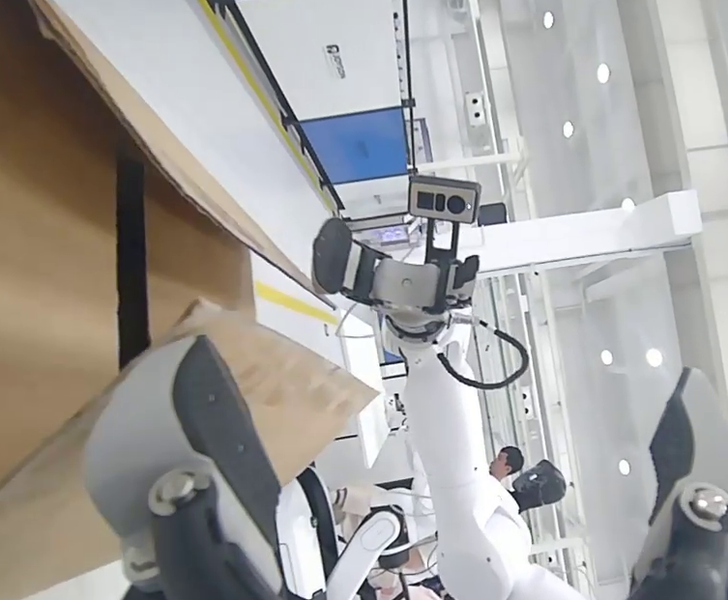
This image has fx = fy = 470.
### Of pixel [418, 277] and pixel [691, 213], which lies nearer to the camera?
Pixel [418, 277] is closer to the camera.

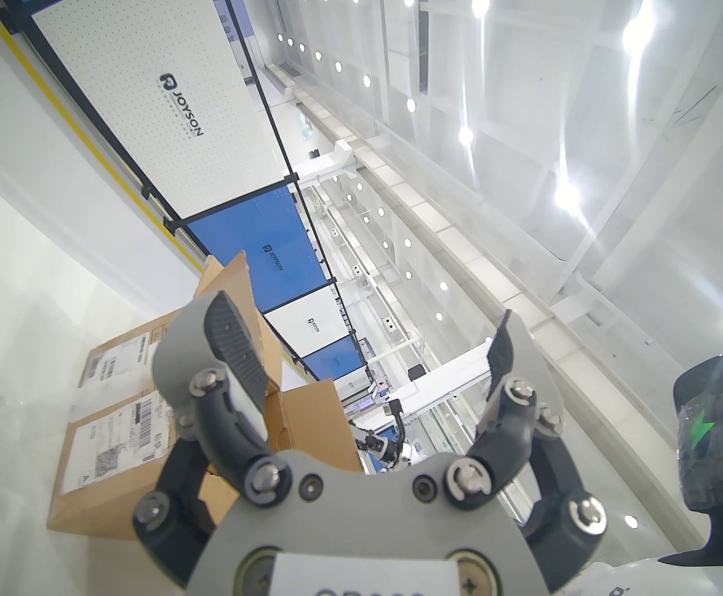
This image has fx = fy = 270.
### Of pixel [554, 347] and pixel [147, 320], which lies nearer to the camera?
Pixel [147, 320] is closer to the camera.

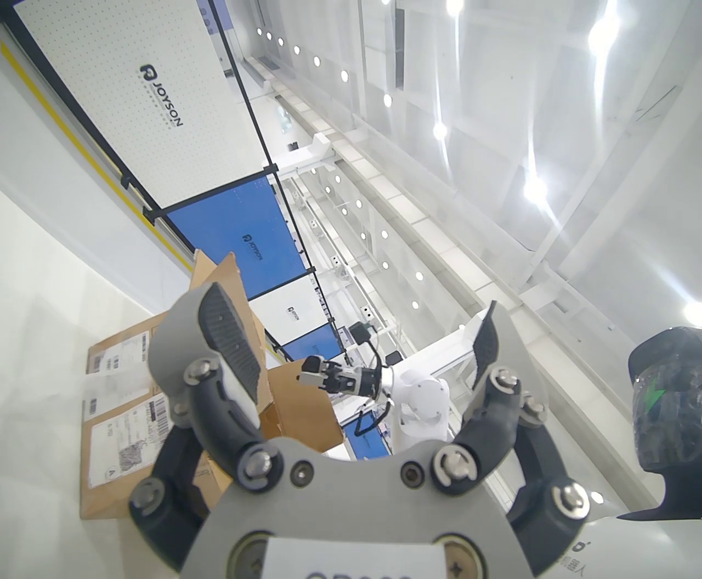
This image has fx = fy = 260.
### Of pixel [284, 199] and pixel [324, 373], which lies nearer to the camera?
Pixel [324, 373] is closer to the camera.

